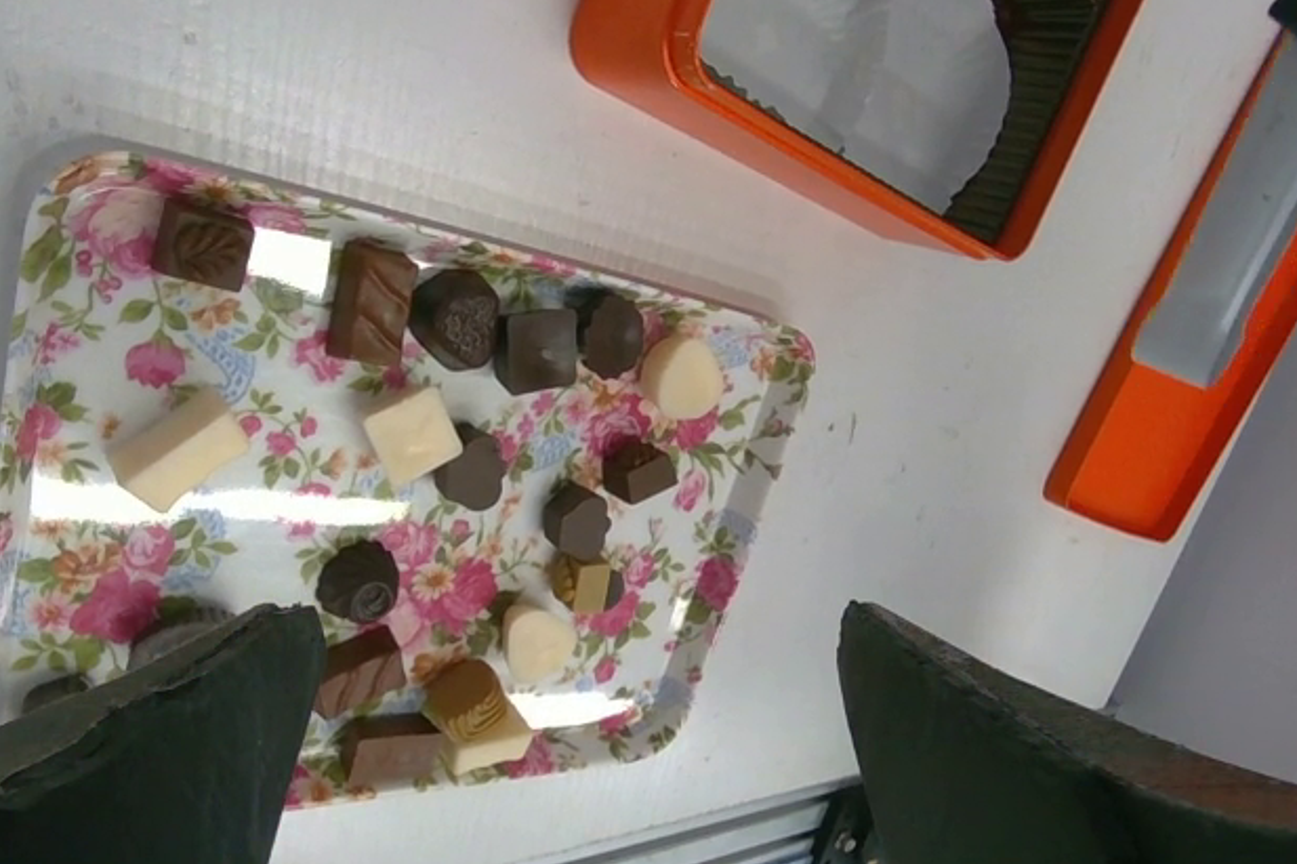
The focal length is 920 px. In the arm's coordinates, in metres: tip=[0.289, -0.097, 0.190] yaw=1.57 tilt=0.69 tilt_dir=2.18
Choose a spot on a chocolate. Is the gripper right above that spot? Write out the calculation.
Chocolate: at (453, 299)
Spot straight below the gripper: (259, 332)
Gap right in the image ~ 0.057 m
Gap up in the image ~ 0.004 m
Image right, in the arm's axes = (cos(yaw), sin(yaw)) = (cos(1.57), sin(1.57)) = (0.001, 1.000)
Image up, in the arm's axes = (-sin(yaw), cos(yaw)) = (-1.000, 0.001)
Move = gap right * image right + gap up * image up = 0.057 * (0.001, 1.000) + 0.004 * (-1.000, 0.001) = (-0.004, 0.057) m
Target = tip + move = (0.289, -0.097) + (-0.004, 0.057) = (0.285, -0.040) m
Distance to move = sqrt((-0.004)**2 + 0.057**2) = 0.057 m
Lined up (within 0.02 m)? 0.057 >= 0.02, so no
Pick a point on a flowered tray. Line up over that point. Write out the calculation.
Flowered tray: at (125, 335)
Spot straight below the gripper: (259, 332)
Gap right in the image ~ -0.037 m
Gap up in the image ~ 0.006 m
Image right, in the arm's axes = (cos(yaw), sin(yaw)) = (cos(1.57), sin(1.57)) = (0.001, 1.000)
Image up, in the arm's axes = (-sin(yaw), cos(yaw)) = (-1.000, 0.001)
Move = gap right * image right + gap up * image up = -0.037 * (0.001, 1.000) + 0.006 * (-1.000, 0.001) = (-0.006, -0.037) m
Target = tip + move = (0.289, -0.097) + (-0.006, -0.037) = (0.283, -0.134) m
Distance to move = sqrt((-0.006)**2 + (-0.037)**2) = 0.037 m
Lined up before moving (within 0.02 m)? 0.037 >= 0.02, so no
